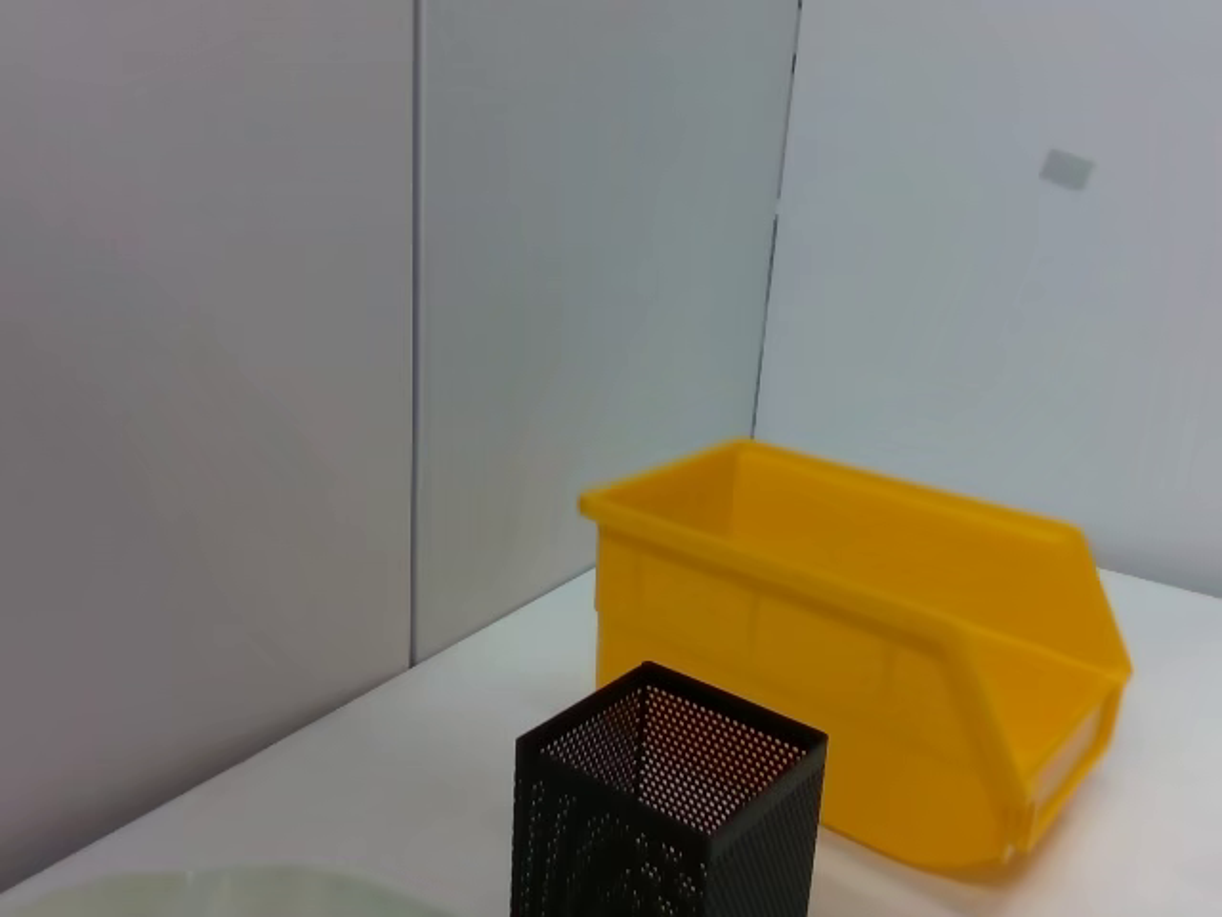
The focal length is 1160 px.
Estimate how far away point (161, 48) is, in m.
0.42
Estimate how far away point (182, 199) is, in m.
0.44
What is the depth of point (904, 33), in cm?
81.1
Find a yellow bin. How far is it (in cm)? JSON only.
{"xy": [860, 640], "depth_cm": 46.4}
